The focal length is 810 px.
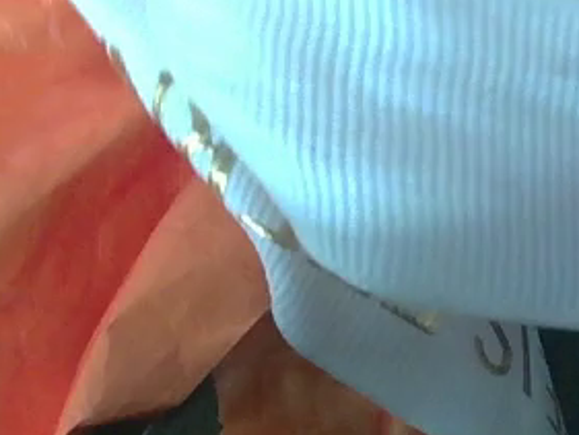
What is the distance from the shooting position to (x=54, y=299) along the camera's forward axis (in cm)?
10.0

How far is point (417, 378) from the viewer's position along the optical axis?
0.087 metres

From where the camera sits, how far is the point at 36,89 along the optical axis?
0.337ft

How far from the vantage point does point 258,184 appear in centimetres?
8.0

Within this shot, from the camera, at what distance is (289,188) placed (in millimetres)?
78

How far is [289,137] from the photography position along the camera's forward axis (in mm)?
78

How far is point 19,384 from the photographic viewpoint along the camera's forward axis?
0.332ft

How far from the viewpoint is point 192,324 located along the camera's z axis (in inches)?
3.18
